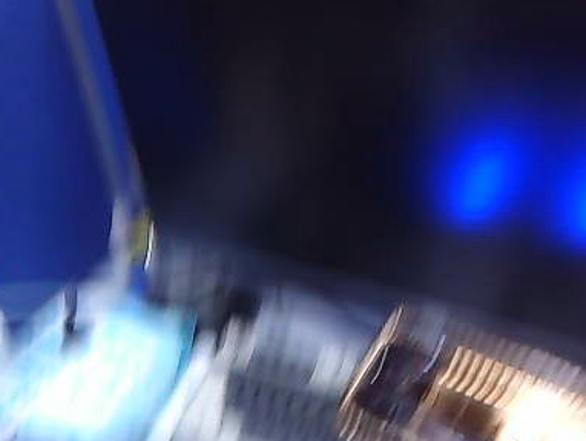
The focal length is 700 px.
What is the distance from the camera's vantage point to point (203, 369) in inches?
32.65

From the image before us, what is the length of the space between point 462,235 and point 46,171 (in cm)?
58.1

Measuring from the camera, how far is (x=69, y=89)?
930 millimetres

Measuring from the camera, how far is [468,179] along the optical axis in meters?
0.539

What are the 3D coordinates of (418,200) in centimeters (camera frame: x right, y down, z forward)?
(10.1, -1.6, 57.5)

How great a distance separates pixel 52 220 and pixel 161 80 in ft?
1.327

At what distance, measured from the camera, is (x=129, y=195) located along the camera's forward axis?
3.520 ft

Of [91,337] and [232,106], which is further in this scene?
[91,337]

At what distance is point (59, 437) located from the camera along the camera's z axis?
2.449ft

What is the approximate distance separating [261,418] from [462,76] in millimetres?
441

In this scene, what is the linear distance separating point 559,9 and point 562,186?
133 millimetres

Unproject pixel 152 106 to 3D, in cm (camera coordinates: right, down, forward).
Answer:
(-13.2, -10.7, 65.0)

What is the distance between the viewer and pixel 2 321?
0.883 metres

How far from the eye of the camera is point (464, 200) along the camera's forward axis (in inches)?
21.80

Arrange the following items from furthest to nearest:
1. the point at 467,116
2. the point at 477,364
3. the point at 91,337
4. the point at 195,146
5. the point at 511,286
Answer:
the point at 91,337 > the point at 477,364 > the point at 195,146 > the point at 511,286 > the point at 467,116

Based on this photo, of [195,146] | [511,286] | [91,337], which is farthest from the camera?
[91,337]

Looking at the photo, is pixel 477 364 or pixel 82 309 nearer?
pixel 477 364

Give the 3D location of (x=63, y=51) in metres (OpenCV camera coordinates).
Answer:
(-0.305, -0.225, 0.910)

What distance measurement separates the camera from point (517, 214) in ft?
1.774

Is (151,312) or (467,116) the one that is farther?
(151,312)

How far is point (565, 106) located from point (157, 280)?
582 mm

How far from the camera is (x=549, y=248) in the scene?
1.799ft

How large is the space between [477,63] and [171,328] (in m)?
0.545
